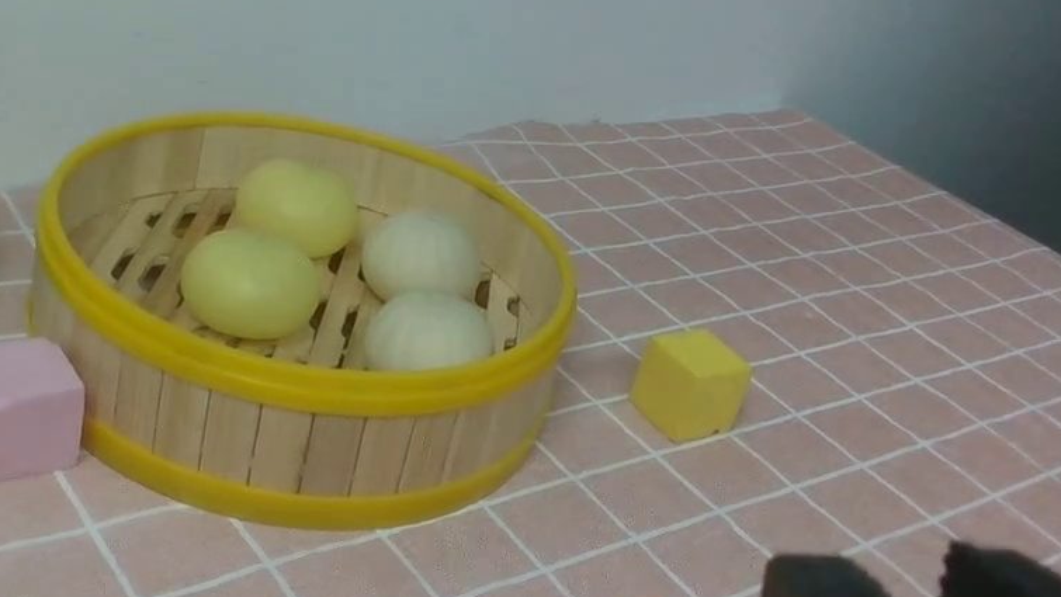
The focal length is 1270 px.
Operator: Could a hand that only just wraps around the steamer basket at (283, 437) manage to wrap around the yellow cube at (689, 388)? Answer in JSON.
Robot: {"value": "yes"}
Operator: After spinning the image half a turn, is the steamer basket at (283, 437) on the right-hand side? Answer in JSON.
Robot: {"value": "yes"}
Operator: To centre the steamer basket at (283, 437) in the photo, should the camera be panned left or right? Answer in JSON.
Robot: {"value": "left"}
